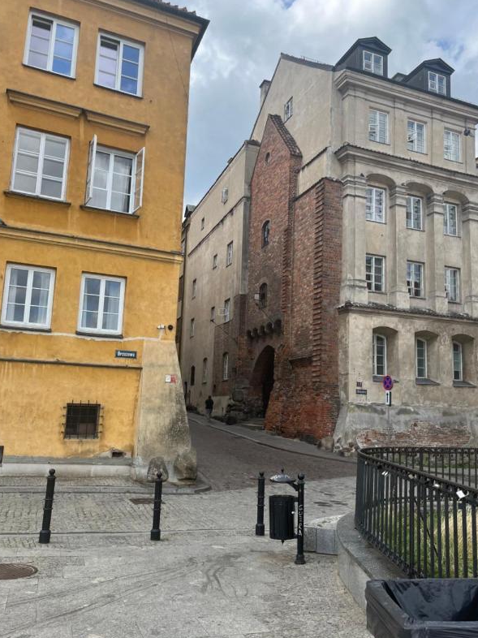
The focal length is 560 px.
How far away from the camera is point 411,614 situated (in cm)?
286

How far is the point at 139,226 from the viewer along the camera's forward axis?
48.7 ft

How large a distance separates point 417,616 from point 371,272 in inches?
842

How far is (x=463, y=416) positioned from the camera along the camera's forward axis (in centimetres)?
2318

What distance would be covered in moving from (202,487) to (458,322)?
50.3ft

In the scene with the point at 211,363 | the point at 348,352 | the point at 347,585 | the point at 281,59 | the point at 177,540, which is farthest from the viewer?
the point at 211,363

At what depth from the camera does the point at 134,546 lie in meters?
7.94

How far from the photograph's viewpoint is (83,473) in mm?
13220

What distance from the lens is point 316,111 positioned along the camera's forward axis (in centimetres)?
2526

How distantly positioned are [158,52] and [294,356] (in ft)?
45.2

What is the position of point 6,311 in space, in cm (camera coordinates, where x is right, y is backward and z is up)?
(-547, -1332, 18)

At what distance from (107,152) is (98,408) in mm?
6715

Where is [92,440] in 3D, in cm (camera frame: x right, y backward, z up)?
(-355, -1366, -295)

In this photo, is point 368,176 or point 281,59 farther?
point 281,59

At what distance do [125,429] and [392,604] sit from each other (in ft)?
39.6

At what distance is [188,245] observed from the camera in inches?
1794

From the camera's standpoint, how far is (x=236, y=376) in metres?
31.1

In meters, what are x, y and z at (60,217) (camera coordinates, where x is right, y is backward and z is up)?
(-4.43, -14.02, 2.51)

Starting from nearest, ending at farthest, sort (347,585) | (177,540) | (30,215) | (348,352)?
(347,585) → (177,540) → (30,215) → (348,352)

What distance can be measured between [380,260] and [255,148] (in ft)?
45.0

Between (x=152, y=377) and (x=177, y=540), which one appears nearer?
(x=177, y=540)

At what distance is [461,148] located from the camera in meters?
25.9

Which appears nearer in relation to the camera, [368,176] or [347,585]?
[347,585]
